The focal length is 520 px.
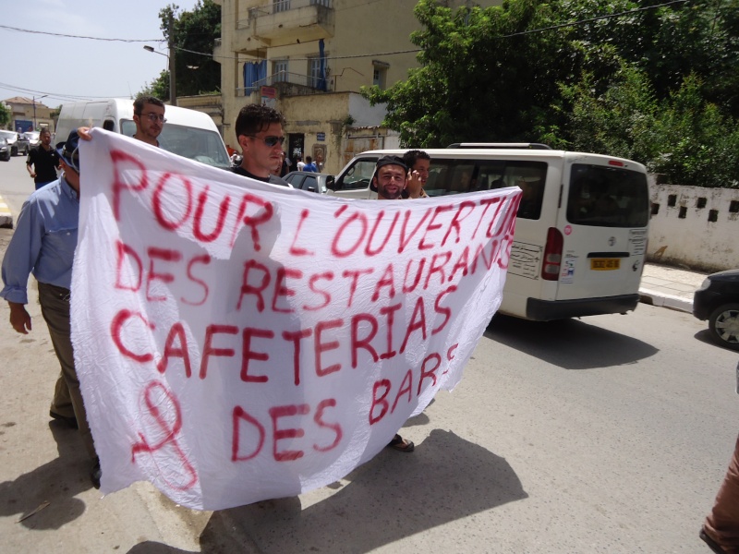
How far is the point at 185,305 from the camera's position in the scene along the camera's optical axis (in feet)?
7.12

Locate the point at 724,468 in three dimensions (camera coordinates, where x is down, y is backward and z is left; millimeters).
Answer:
(1260, -3408, -2334)

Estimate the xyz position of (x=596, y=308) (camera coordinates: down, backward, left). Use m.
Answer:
(0.34, -5.55, -2.43)

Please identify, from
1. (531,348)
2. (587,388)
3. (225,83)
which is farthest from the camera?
(225,83)

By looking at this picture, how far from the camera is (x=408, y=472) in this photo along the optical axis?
10.3ft

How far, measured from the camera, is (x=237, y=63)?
1140 inches

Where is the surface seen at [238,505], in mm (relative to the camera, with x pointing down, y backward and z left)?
(1028, -2332, 588)

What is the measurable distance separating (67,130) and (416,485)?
11352mm

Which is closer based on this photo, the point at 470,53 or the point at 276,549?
the point at 276,549

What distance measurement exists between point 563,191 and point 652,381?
6.51 feet

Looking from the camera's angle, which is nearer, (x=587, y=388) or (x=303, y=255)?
(x=303, y=255)

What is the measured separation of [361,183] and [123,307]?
235 inches

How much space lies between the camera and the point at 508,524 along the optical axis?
2.71 metres

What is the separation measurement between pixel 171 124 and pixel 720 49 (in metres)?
14.0

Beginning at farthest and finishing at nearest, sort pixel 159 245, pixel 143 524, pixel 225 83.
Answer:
pixel 225 83, pixel 143 524, pixel 159 245

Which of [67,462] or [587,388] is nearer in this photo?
[67,462]

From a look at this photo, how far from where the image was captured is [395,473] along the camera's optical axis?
3.11m

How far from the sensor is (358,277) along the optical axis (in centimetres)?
266

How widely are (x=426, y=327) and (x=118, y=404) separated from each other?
1.68 metres

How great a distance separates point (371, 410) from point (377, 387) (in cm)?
12

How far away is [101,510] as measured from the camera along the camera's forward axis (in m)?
2.62

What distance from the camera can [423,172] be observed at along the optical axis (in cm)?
461

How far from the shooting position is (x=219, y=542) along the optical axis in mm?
2463
